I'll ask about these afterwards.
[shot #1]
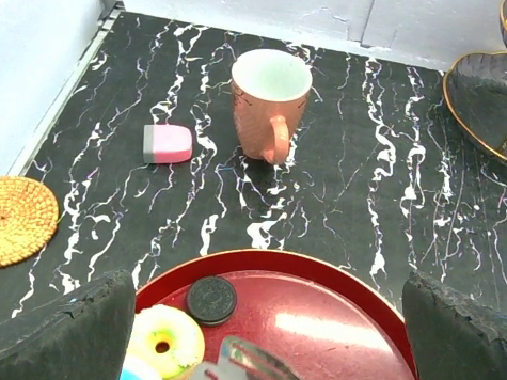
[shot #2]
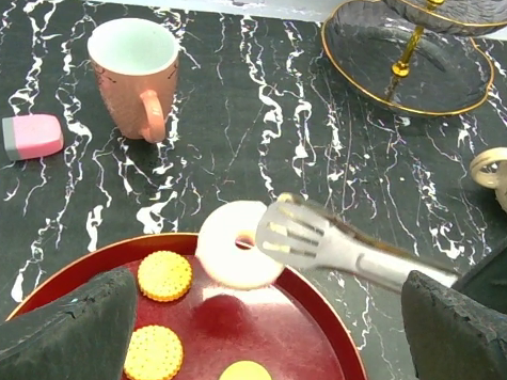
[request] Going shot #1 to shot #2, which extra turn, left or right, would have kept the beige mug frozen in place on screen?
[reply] Left
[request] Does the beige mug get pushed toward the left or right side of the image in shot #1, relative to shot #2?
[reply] Right
